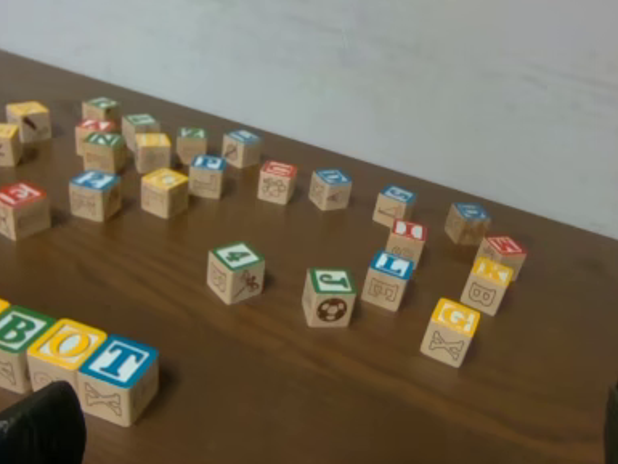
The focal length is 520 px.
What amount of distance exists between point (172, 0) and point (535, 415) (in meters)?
0.601

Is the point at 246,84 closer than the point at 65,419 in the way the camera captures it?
No

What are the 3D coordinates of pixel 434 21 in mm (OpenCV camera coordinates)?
(132, -222, 541)

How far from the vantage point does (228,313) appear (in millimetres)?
369

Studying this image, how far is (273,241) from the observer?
0.455 meters

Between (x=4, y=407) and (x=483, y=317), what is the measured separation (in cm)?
32.7

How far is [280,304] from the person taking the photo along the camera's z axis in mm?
386

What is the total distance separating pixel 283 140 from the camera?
660mm

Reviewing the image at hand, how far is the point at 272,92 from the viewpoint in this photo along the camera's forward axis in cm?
65.0

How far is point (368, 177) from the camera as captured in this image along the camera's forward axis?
60.4cm

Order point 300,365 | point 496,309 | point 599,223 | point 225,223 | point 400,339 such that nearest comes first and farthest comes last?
point 300,365 → point 400,339 → point 496,309 → point 225,223 → point 599,223

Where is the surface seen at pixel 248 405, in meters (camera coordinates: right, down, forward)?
(-0.035, 0.100, 0.304)

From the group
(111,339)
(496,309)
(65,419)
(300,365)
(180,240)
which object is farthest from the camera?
(180,240)

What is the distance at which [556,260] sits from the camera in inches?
19.90

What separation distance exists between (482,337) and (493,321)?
0.082 ft

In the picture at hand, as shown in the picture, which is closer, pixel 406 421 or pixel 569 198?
pixel 406 421

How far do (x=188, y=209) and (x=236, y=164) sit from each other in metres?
0.105

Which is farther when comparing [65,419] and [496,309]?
[496,309]

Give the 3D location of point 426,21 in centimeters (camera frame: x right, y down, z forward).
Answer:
(12.5, -22.3, 54.5)

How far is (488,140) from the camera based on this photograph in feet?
1.882

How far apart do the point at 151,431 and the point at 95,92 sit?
543 millimetres

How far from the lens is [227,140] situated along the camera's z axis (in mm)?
562

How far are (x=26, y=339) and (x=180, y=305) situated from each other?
10.5cm
